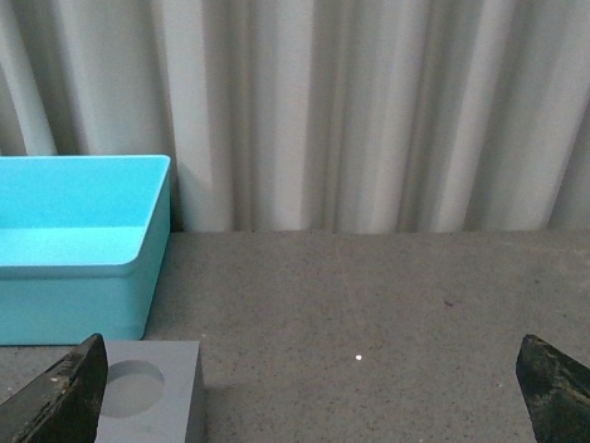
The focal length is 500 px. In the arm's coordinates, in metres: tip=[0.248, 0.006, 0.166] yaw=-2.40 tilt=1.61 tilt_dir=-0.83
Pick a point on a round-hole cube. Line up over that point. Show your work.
Round-hole cube: pixel (154, 429)
Spot straight below the gripper: below the picture
Offset right in the picture ≈ -0.078 m
Offset up in the picture ≈ 0.135 m
Picture right, in the arm's axes = (cos(yaw), sin(yaw)) = (cos(-2.40), sin(-2.40)) = (-0.737, -0.675)
Picture up, in the arm's axes = (-sin(yaw), cos(yaw)) = (0.675, -0.737)
Move = offset right * picture right + offset up * picture up = -0.078 * (-0.737, -0.675) + 0.135 * (0.675, -0.737) = (0.149, -0.047) m
New position = tip + move = (0.248, 0.006) + (0.149, -0.047) = (0.397, -0.041) m
Distance to move = sqrt(0.149^2 + (-0.047)^2) = 0.156 m
Lined up to begin with (within 0.02 m)? 0.156 >= 0.02, so no
